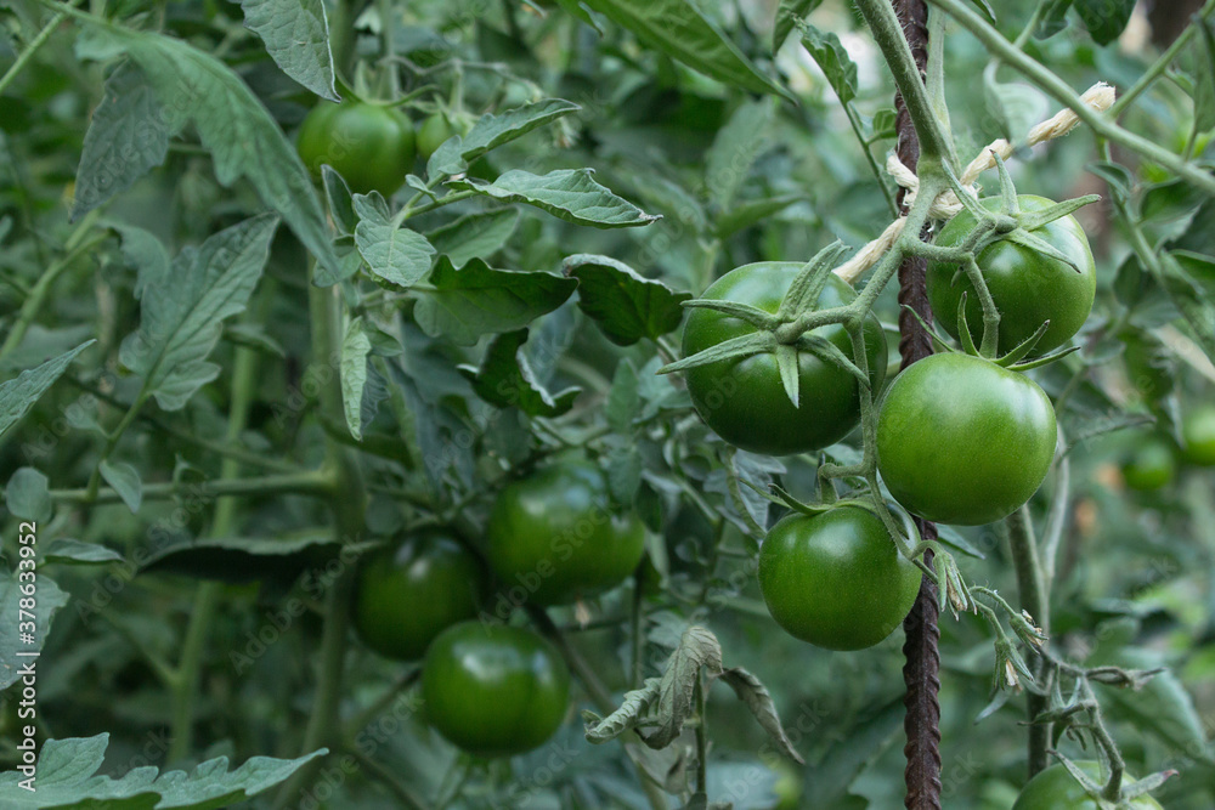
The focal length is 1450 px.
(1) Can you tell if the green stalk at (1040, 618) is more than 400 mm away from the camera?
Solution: Yes.
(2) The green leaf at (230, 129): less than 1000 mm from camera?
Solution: Yes.
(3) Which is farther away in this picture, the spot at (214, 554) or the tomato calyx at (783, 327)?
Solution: The spot at (214, 554).
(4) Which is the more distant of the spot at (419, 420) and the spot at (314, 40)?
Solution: The spot at (419, 420).
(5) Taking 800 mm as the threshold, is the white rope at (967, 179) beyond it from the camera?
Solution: No.
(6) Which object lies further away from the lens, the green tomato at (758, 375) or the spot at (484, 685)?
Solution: The spot at (484, 685).
